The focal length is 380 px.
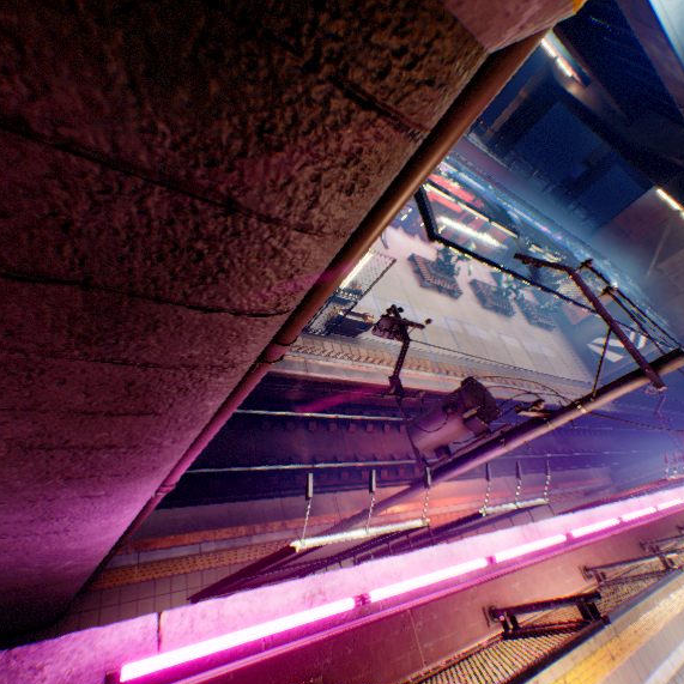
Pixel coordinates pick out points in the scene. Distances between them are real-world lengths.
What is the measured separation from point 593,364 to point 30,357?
41.8 metres

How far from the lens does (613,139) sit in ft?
93.8

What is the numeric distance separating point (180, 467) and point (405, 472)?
47.3 ft

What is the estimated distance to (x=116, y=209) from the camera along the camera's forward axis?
95cm

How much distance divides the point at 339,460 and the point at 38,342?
14.4 meters

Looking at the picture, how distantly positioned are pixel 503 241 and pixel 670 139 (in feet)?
40.9

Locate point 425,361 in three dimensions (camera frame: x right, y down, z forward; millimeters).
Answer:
(4472, 1022, 20458)

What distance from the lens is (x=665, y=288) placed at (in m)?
31.9

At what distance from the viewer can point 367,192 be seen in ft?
3.80

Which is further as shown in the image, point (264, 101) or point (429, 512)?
point (429, 512)

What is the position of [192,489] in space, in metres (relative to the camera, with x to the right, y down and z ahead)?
(-4.45, 4.37, 11.36)

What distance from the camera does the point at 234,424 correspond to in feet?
43.8

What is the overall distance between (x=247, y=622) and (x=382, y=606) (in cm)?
188

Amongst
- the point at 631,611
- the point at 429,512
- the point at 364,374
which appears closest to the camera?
the point at 631,611

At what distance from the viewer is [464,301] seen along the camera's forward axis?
28205mm

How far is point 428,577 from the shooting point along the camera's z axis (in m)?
4.52

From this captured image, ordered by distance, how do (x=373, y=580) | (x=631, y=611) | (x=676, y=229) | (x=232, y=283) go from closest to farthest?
1. (x=232, y=283)
2. (x=373, y=580)
3. (x=631, y=611)
4. (x=676, y=229)

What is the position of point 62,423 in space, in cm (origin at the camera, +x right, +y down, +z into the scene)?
(-123, 36, 169)

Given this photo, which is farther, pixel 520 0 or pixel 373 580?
pixel 373 580

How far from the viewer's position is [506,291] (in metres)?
30.7

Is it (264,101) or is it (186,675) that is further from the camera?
(186,675)

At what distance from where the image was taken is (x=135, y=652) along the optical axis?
318 centimetres

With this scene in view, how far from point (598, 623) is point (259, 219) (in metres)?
4.61
